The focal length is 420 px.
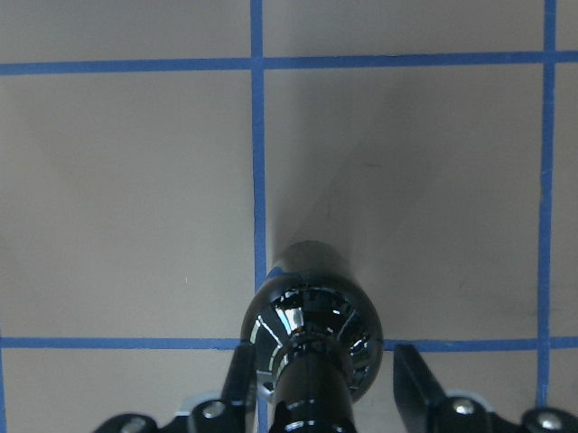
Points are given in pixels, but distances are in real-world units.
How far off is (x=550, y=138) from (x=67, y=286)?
0.43 metres

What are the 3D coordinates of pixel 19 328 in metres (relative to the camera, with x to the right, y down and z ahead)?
(-0.243, 0.101, 0.369)

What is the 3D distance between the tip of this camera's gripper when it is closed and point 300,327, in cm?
3.1

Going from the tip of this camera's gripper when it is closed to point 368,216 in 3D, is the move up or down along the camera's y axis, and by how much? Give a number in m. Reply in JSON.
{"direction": "up", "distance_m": 0.057}

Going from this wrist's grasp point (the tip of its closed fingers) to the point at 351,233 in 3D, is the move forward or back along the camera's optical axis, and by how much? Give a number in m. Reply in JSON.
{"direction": "forward", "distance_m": 0.195}

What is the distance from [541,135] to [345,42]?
0.590 feet

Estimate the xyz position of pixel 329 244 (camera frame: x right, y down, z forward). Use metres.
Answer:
(0.031, 0.025, 0.356)

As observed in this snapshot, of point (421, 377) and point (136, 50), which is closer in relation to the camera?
point (421, 377)

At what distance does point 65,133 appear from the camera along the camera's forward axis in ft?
1.17

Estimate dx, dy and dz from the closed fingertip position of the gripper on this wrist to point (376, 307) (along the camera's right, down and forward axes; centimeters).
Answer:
(6.0, 2.0, 19.9)

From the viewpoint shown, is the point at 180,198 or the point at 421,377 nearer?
the point at 421,377

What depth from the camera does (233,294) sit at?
362 mm

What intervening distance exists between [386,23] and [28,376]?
43.6cm

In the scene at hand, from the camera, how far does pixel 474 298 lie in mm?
356

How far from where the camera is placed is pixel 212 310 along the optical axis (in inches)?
14.30

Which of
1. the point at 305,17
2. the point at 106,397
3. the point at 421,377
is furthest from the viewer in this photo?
the point at 106,397

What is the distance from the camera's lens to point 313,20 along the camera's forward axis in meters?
0.34

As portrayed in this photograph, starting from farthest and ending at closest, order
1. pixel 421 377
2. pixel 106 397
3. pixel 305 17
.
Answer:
1. pixel 106 397
2. pixel 305 17
3. pixel 421 377

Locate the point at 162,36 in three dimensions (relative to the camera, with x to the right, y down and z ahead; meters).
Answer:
(-0.109, -0.150, 0.348)

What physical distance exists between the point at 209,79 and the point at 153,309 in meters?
0.20

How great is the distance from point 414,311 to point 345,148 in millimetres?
152

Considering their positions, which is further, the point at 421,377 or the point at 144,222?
the point at 144,222

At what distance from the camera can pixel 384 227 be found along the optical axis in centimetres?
35.4

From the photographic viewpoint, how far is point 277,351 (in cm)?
18.6

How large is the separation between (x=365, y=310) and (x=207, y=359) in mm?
211

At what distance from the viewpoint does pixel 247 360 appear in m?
0.15

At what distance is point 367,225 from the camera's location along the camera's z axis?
1.164ft
